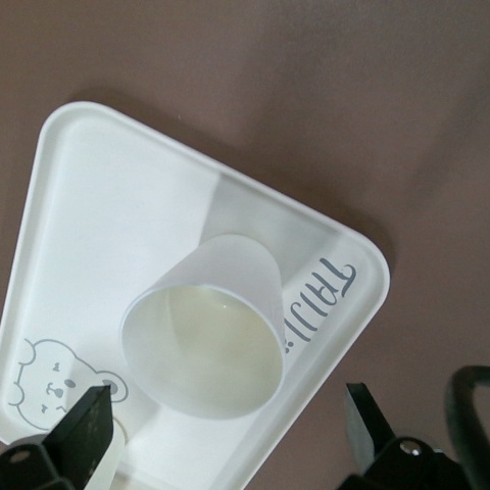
Where in the image can you see the tray? If it isn't there, say "not visible". Answer: (80, 194)
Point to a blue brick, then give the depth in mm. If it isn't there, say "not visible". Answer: not visible
